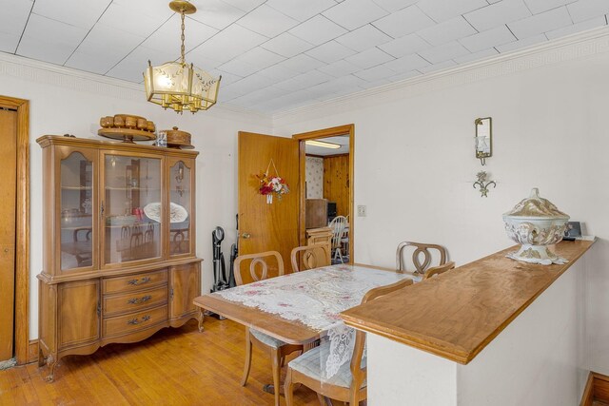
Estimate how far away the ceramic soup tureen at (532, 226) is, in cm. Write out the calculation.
Endpoints: (536, 187), (536, 264)
True span ≈ 32.2 cm
Span in the image = 264 - 187 = 77 px
Focal length ≈ 340 px
Depth = focal length · true span / span in the image = 340 · 32.2 / 77 = 142.2 cm
